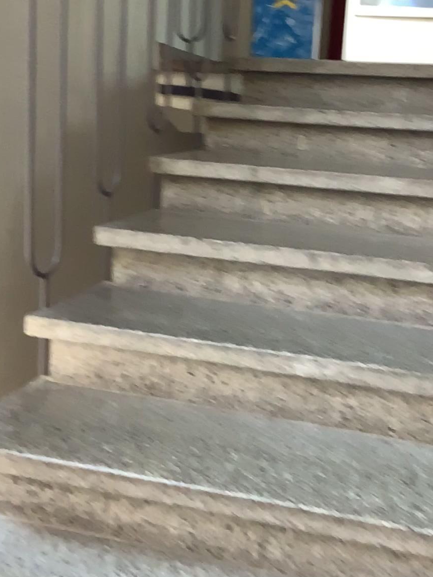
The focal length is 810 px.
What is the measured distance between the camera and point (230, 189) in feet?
7.66

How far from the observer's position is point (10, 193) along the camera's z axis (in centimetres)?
216

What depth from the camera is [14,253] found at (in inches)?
88.9

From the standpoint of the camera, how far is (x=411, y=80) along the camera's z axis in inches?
102

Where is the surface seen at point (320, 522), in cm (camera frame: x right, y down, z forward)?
(18, 40, 140)

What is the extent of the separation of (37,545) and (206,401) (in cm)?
45

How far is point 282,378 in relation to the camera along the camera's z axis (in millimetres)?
1706

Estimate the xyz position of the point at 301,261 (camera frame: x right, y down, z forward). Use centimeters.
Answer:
(21, -7, 195)

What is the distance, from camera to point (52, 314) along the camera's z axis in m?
1.92

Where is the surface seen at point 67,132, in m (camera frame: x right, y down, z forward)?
(-0.47, -0.49, 2.53)

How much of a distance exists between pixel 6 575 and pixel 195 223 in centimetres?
103

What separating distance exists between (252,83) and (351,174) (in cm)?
64

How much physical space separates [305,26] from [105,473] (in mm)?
3718

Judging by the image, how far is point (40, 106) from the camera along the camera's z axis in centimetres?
247

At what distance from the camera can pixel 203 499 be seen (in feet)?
4.80

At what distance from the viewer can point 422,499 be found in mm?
1426

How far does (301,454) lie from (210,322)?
40 cm
